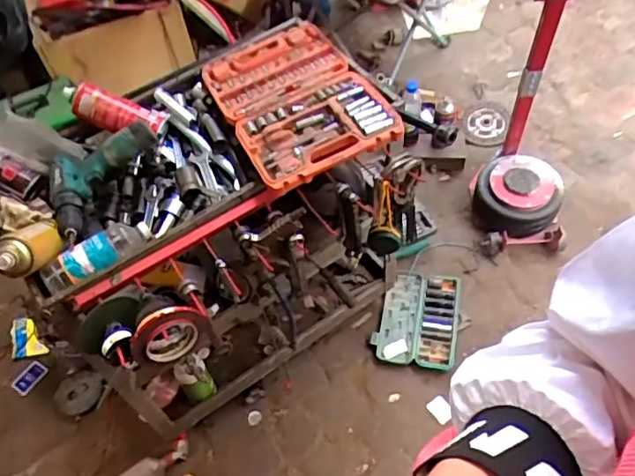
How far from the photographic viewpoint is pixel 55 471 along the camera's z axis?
137.3cm

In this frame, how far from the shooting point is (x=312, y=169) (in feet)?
2.94

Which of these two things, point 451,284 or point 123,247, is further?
point 451,284

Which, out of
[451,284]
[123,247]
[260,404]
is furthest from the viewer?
[451,284]

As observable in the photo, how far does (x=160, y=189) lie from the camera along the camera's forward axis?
0.98 metres

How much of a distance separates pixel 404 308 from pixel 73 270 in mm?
971

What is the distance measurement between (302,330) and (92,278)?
28.08 inches

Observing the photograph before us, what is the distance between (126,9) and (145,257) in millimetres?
1059

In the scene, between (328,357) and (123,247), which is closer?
(123,247)

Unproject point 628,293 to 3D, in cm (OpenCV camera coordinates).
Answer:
(16.3, 2.9, 30.2)

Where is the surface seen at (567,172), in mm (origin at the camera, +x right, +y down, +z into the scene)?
(751, -197, 1728)

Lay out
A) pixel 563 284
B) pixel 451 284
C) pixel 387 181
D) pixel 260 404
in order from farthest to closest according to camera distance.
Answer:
1. pixel 451 284
2. pixel 260 404
3. pixel 387 181
4. pixel 563 284

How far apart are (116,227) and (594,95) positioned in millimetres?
1690

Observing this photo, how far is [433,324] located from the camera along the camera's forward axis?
61.22 inches

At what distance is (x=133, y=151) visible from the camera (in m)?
0.92

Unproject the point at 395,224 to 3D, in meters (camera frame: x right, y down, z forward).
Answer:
(0.152, -0.027, 1.117)

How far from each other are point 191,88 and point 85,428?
91.1 cm

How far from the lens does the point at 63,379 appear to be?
154.9 cm

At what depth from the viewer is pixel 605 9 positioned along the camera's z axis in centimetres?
215.9

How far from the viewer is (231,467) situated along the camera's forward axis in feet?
4.61

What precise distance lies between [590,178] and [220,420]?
50.86 inches

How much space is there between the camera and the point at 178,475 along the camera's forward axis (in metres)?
1.36
